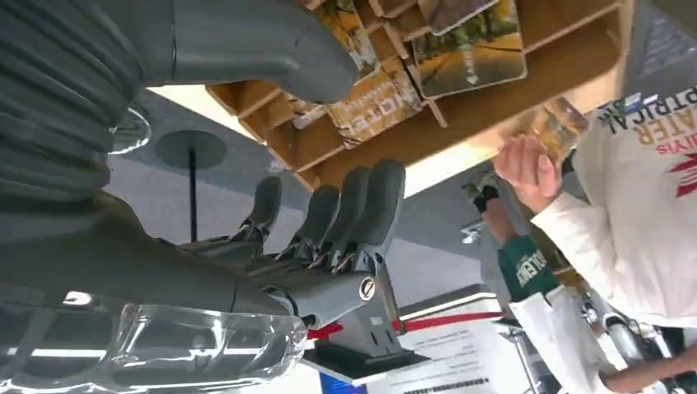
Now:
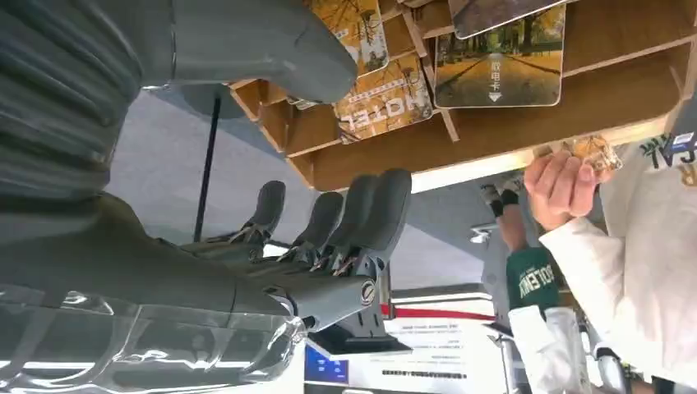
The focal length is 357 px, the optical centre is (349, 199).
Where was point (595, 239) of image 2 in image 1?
[580, 210]
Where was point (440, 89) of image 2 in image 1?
[425, 82]
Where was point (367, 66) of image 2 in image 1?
[362, 72]
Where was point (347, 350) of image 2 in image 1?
[365, 372]
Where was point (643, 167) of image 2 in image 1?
[605, 135]
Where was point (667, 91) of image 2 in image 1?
[609, 50]
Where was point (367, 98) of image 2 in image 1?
[361, 104]
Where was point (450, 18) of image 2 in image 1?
[425, 20]
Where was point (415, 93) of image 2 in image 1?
[403, 91]
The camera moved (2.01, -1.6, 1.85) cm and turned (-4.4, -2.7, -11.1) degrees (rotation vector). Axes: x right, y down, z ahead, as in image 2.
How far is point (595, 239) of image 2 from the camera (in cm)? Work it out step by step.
Same point in image 1: (580, 210)
Lens distortion: small
With the camera's turn undone = (580, 210) rotated by (4.4, 2.7, 11.1) degrees = (599, 230)
Shift in y = 230 - 239 = -9 px, too small to triangulate
Depth ≈ 67.6 cm
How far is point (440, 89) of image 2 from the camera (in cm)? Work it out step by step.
Same point in image 1: (425, 82)
Lens distortion: small
With the camera's turn undone = (425, 82) rotated by (4.4, 2.7, 11.1) degrees = (470, 69)
Shift in x = 470 - 440 = 30 px
Pixels from centre = 470 - 349 = 121 px
Depth = (focal length * move right - pixels from centre * move ahead) / shift = (357 * 2.01 - 121 * 1.85) / 30 = (717.57 - 223.85) / 30 = 493.72 / 30 = 16.5 cm
